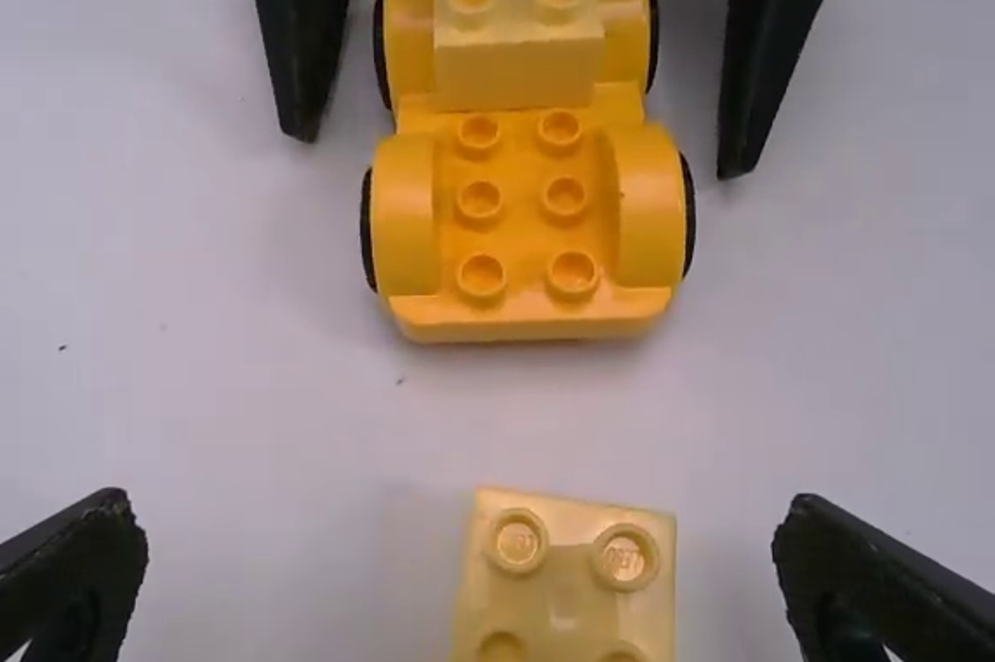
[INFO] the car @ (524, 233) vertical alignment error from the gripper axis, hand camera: up by 25 millimeters
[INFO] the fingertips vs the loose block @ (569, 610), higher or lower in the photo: higher
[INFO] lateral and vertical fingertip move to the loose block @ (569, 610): right by 17 millimeters; down by 15 millimeters
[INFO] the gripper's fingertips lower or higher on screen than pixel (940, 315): lower
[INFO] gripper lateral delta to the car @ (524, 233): right by 13 millimeters
